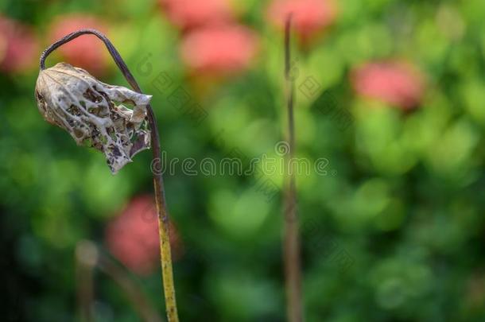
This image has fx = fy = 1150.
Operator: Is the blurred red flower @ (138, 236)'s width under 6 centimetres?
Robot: Nope
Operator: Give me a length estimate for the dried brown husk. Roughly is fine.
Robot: Roughly 8 centimetres at its longest.
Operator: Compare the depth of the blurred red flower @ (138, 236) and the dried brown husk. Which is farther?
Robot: The blurred red flower is more distant.
